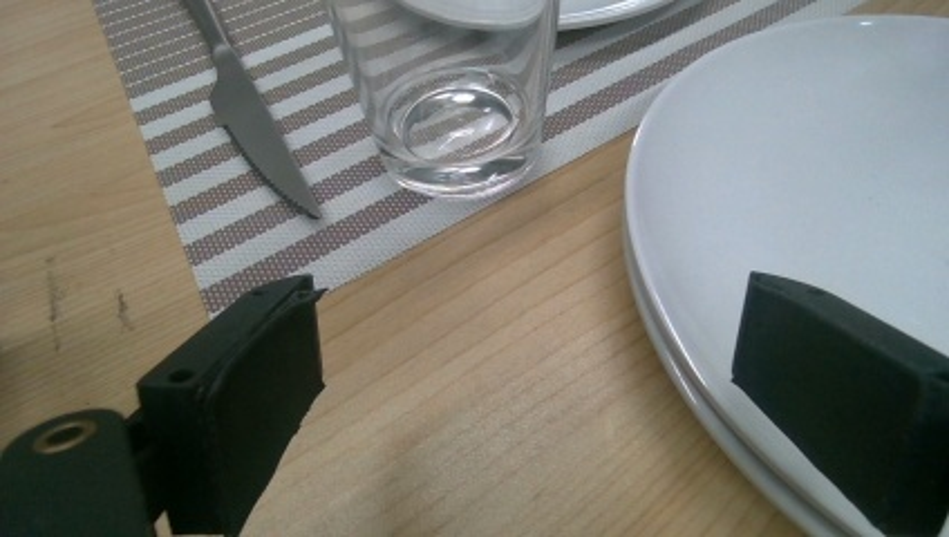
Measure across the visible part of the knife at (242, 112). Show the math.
Real span: about 1.9 cm
Opposite edges: (221, 124), (262, 102)
Span in pixels = sqrt((262 - 221)^2 + (124 - 102)^2) = 47 px
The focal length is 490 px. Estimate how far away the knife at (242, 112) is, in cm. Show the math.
Depth = focal length * real span / span in pixels = 490 * 1.9 / 47 = 19.8 cm
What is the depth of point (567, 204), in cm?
17.5
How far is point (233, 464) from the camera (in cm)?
6.4
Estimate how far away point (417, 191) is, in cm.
17.9
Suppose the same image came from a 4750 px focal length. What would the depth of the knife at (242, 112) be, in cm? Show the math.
Depth = focal length * real span / span in pixels = 4750 * 1.9 / 47 = 192.0 cm
